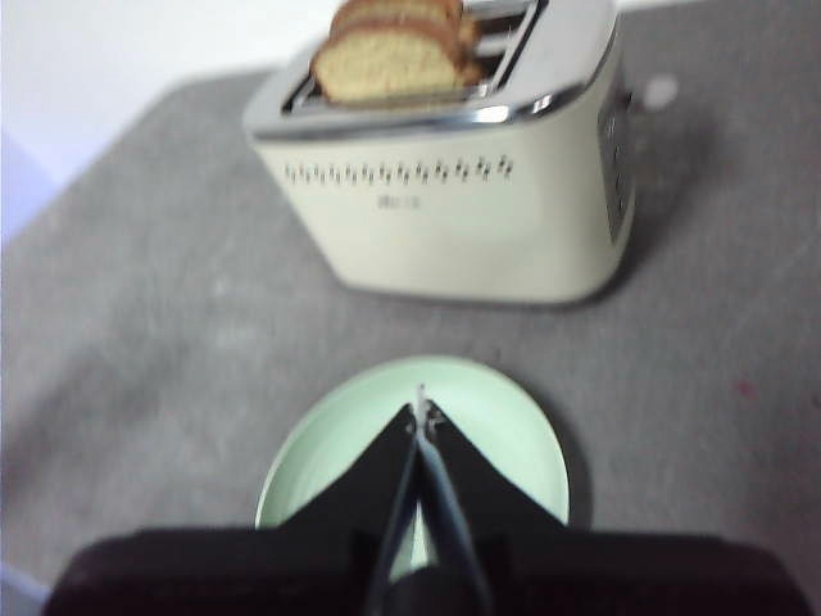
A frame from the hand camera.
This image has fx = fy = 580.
The hand is nearer to either the bread at [375, 58] or the toaster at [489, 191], and that one is the toaster.
